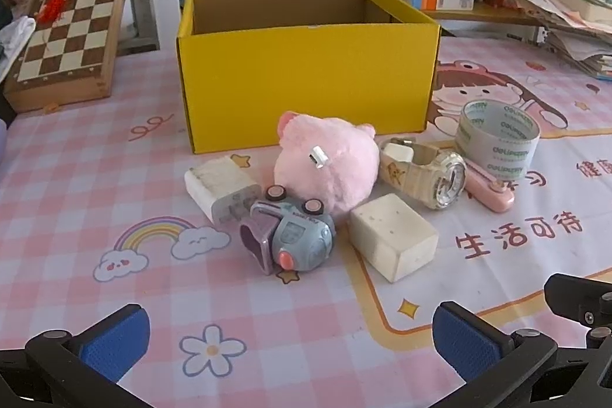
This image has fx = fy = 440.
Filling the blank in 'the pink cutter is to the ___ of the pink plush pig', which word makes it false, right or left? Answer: Left
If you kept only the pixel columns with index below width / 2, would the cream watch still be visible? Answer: No
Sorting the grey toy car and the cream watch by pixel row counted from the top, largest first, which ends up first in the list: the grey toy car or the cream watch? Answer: The grey toy car
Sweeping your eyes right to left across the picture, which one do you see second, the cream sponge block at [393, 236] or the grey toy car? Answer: The grey toy car
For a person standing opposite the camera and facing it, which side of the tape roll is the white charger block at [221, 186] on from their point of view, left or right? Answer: Right
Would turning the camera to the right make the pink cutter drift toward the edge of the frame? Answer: No
